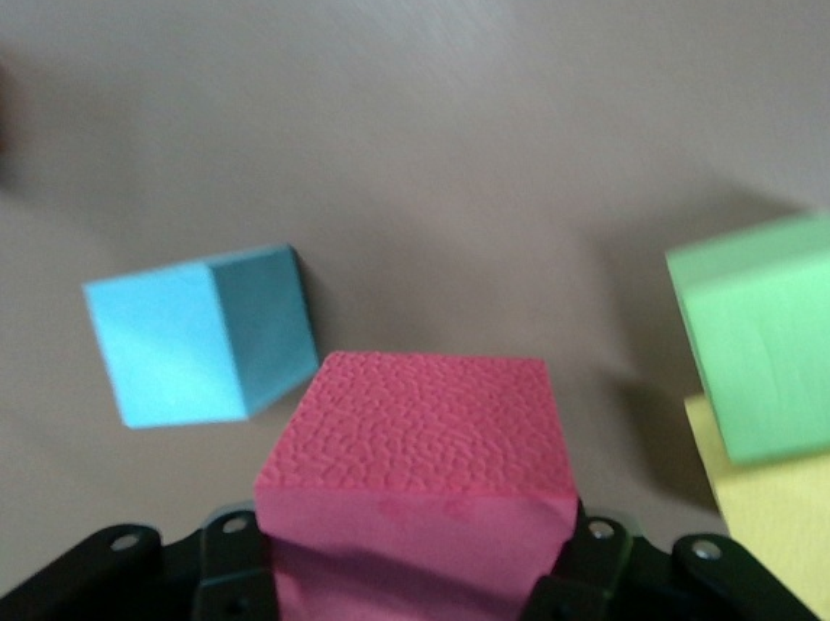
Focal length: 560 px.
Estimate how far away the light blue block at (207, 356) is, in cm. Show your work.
Real size ~ 6.3 cm
Edge pixels: (188, 262), (221, 422)
Size in the image = sqrt((221 - 188)**2 + (422 - 262)**2) = 163 px
Distance from the camera = focal length * real size / size in the image = 560 * 6.3 / 163 = 21.6 cm
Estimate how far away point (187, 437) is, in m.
0.298
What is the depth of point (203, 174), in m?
0.263
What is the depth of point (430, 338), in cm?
25.7
